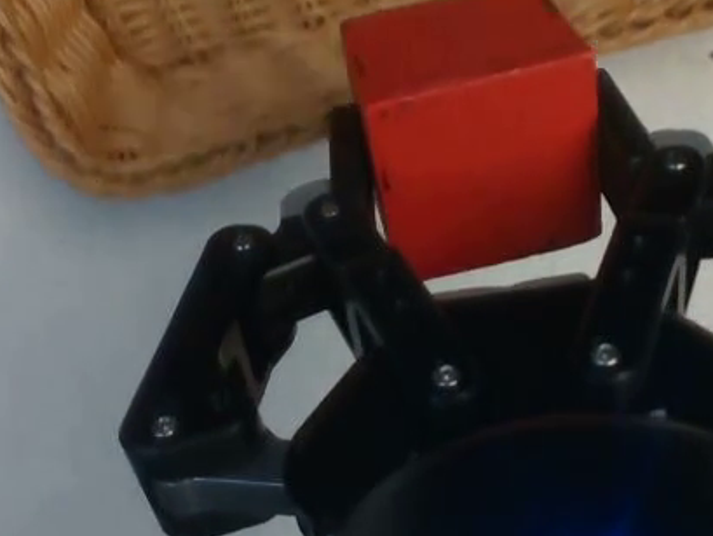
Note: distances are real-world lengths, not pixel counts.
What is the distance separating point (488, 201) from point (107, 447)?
0.967 feet

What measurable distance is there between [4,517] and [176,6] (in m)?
0.24

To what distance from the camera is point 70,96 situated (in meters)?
0.36

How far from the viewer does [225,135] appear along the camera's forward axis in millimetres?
357

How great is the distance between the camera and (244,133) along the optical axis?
355 millimetres

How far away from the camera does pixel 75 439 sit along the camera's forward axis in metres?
0.46

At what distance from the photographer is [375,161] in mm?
209

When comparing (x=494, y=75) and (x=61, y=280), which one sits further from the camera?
(x=61, y=280)

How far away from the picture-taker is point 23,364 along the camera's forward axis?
1.449ft

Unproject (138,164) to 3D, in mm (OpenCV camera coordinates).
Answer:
(-72, -34, 353)

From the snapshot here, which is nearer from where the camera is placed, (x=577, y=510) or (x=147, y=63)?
(x=577, y=510)

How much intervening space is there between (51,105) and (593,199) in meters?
0.20

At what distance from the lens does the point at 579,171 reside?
0.705 feet

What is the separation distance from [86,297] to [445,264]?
0.814ft

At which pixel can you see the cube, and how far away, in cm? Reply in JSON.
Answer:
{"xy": [478, 126], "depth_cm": 20.7}

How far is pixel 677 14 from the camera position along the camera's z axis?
36.5 cm

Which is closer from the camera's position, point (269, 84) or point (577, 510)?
point (577, 510)

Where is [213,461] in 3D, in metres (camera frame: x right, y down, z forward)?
(-0.021, 0.028, 0.154)
